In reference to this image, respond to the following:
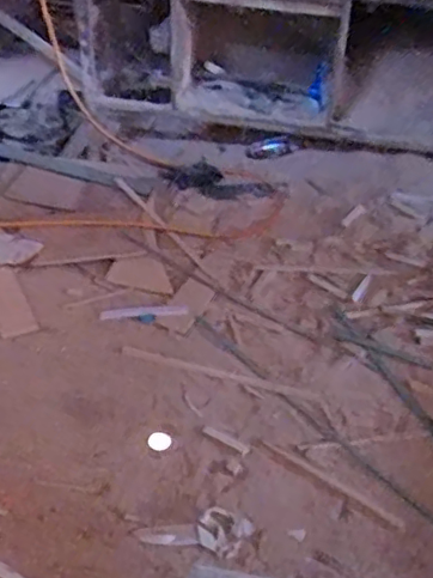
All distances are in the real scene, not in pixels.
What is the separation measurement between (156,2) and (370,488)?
1539mm

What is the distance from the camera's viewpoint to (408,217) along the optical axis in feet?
6.784

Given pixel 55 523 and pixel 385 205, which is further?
pixel 385 205

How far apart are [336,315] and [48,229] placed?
3.089 feet

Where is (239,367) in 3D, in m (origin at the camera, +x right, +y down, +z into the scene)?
(0.060, 0.202, 1.722)

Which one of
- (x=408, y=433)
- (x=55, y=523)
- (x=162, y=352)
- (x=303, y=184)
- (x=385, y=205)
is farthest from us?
(x=303, y=184)

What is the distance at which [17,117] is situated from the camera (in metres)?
2.417

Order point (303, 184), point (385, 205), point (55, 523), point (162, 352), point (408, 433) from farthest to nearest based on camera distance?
1. point (303, 184)
2. point (385, 205)
3. point (162, 352)
4. point (408, 433)
5. point (55, 523)

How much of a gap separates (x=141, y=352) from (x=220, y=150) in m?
0.924

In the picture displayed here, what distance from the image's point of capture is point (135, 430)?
1598 millimetres

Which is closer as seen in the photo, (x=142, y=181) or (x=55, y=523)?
(x=55, y=523)

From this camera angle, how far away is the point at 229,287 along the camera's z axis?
194.7 centimetres

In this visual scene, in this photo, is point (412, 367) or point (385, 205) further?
point (385, 205)

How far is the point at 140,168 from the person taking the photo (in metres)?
2.346

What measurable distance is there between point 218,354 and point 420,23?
3.587ft

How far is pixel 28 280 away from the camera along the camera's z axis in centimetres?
196.9

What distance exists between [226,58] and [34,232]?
2.716 feet

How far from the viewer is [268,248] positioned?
2.055 metres

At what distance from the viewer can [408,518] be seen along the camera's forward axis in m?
1.398

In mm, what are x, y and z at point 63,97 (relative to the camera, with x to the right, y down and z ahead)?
(-525, -658, 2360)

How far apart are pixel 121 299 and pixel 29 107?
0.911 meters

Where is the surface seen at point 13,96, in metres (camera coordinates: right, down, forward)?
(-0.722, -0.685, 2.447)

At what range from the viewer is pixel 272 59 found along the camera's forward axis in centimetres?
213.9
